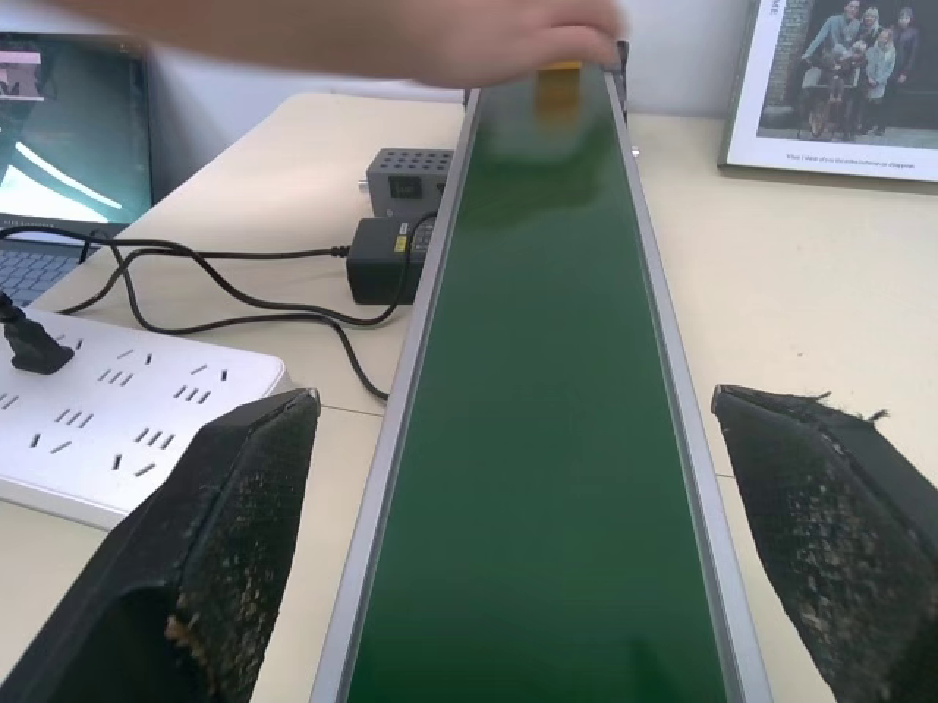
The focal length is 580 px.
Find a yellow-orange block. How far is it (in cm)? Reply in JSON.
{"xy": [557, 88], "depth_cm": 40.6}
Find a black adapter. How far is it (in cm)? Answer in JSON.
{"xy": [384, 262], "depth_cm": 33.0}
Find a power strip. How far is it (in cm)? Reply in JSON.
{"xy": [134, 425], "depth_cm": 25.0}
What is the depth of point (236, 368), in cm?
27.4
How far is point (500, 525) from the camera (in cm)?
15.8
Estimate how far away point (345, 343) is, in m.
0.32
